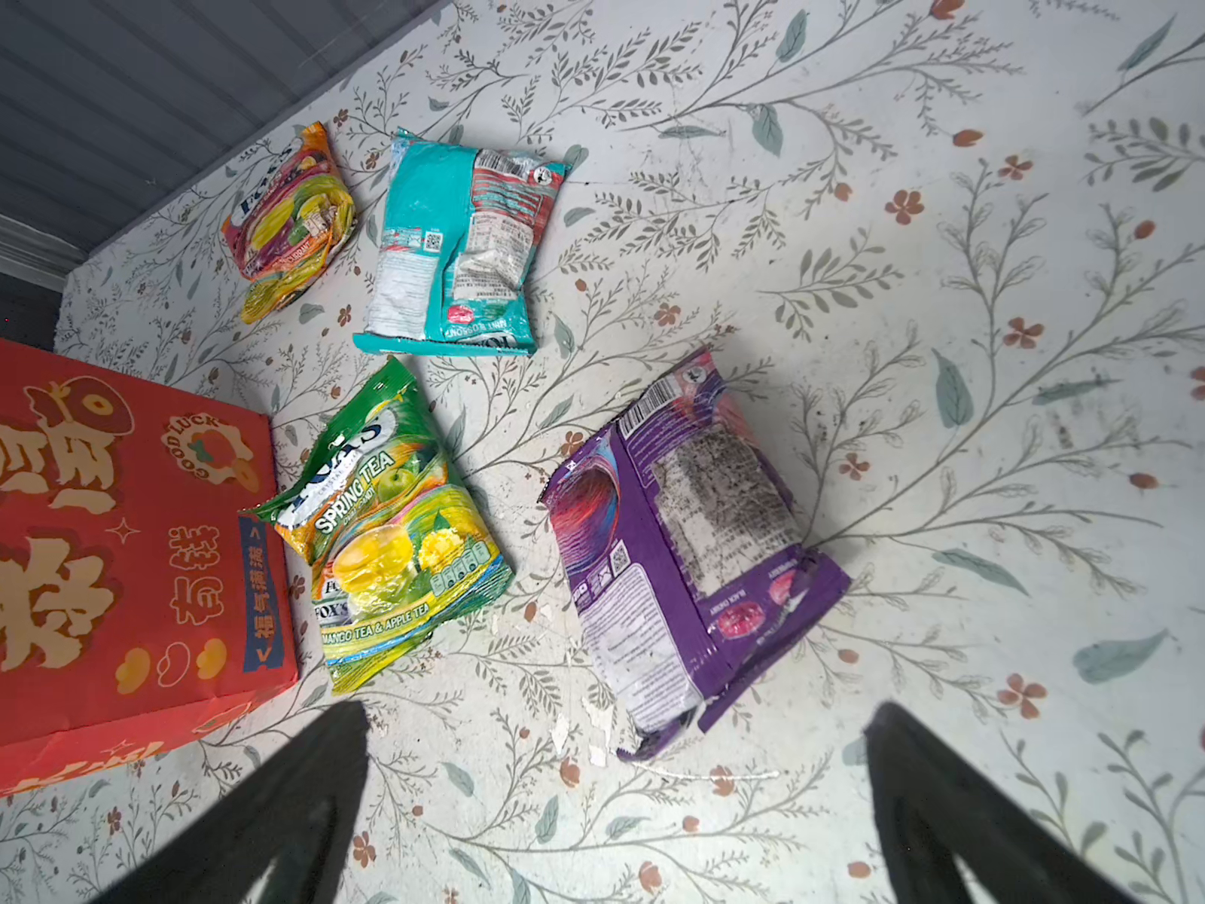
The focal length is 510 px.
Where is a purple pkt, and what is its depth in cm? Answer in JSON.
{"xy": [700, 588], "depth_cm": 20.5}
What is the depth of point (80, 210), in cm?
61.1
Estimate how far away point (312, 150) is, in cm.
43.4
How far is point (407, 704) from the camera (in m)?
0.32
